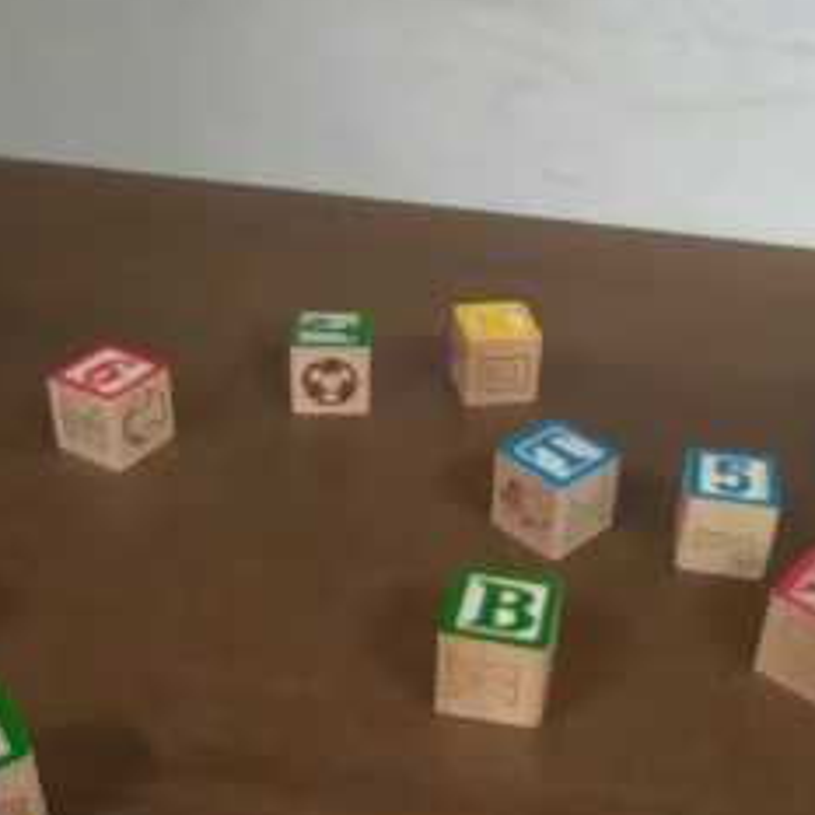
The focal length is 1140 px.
### Does a band rising from the image's bottom edge touch the green-faced block at pixel [508, 599] before it touches the yellow-topped cube at pixel [498, 330]?
yes

### When handing tools across in bottom-to-top image order, which of the green-faced block at pixel [508, 599] or the yellow-topped cube at pixel [498, 330] passes over last?
the yellow-topped cube

